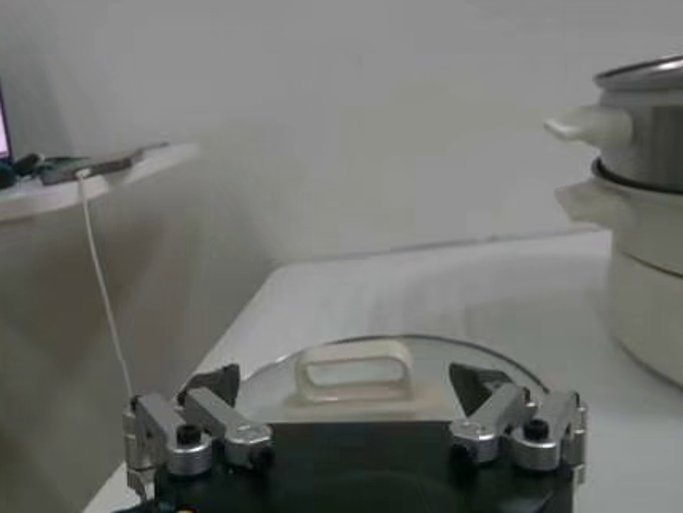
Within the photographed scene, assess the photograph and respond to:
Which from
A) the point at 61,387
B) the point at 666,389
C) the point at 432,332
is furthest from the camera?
the point at 61,387

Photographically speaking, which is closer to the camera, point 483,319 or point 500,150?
point 483,319

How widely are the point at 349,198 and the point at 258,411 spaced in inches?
16.15

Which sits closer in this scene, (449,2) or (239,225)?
(449,2)

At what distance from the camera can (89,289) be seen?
0.90 metres

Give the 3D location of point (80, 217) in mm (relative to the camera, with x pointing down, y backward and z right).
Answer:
(-66, -862, -442)

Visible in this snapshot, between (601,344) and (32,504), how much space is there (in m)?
1.20

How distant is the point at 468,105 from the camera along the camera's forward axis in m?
0.71

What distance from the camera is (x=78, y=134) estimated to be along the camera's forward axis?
2.676ft

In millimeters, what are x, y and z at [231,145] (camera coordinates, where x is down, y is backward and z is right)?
(-166, -779, -166)

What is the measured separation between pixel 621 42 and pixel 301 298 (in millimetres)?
509

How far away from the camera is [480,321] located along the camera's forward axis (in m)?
0.53

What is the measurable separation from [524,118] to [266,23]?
1.226 feet

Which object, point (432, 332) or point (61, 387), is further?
point (61, 387)

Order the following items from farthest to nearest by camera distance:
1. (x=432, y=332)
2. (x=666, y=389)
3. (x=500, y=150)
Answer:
(x=500, y=150) > (x=432, y=332) > (x=666, y=389)

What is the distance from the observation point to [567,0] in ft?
2.12

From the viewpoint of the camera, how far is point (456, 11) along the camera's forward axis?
0.67 m

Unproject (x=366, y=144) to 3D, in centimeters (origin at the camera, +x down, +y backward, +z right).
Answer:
(-16.0, -74.6, 3.5)

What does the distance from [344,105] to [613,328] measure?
454 mm

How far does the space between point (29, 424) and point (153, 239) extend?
51.8cm

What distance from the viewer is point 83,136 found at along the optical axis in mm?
815

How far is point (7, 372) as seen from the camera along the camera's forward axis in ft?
3.26

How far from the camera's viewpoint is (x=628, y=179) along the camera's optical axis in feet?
1.24
